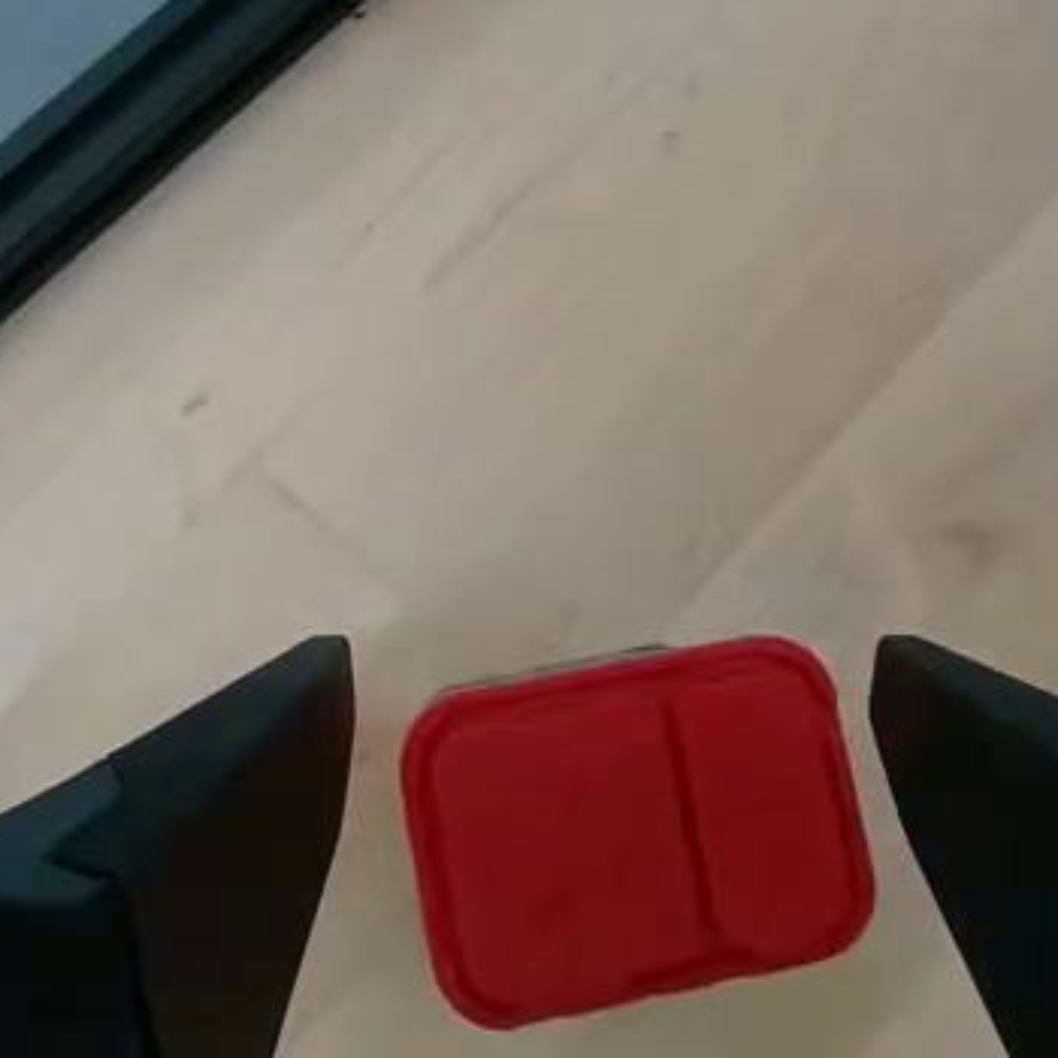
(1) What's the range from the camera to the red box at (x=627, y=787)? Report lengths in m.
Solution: The red box at (x=627, y=787) sits 0.137 meters from the camera.
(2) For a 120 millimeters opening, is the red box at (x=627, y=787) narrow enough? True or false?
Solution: true
